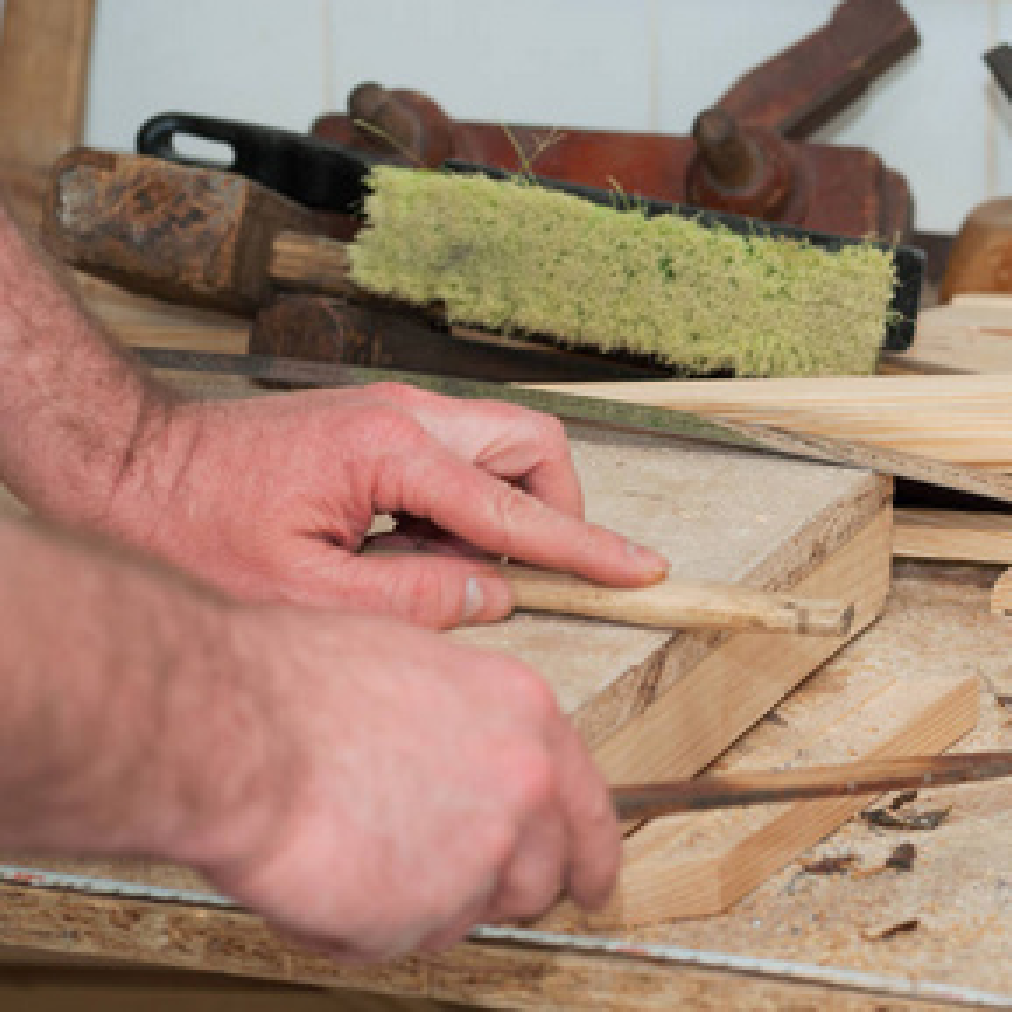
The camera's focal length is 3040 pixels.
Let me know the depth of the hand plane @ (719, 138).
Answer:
~1.316 m
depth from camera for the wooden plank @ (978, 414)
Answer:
~1.068 m
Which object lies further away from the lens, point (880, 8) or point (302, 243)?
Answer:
Point (880, 8)
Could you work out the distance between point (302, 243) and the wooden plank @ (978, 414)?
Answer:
~0.316 m
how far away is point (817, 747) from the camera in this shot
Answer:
~0.953 m
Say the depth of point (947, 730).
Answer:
~0.961 m
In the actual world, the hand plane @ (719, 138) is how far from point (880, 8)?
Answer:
~0.194 m
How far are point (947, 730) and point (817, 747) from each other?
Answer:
~0.042 m
